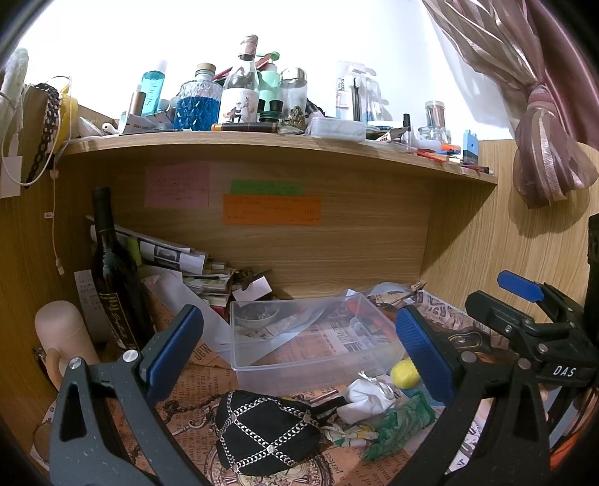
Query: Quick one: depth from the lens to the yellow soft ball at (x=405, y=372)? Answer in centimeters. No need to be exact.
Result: Around 28 cm.
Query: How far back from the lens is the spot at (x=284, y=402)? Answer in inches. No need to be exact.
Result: Around 7 in.
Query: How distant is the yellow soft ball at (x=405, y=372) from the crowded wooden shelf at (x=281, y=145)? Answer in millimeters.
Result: Around 350 mm.
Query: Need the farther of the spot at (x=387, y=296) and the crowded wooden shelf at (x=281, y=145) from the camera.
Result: The spot at (x=387, y=296).
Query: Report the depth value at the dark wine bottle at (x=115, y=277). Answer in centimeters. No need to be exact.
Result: Around 22 cm.
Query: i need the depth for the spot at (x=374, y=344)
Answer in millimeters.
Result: Around 390 mm.
